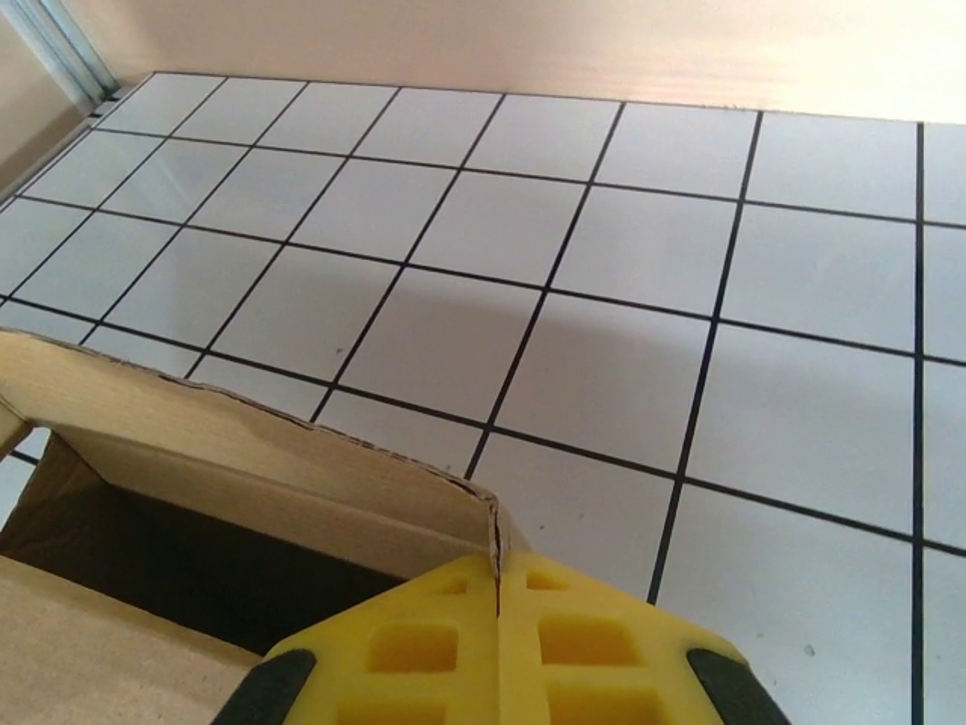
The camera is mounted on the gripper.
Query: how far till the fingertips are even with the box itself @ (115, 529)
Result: about 2.7 inches
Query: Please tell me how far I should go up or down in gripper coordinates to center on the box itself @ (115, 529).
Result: down 1.9 inches
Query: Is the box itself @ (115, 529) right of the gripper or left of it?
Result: left
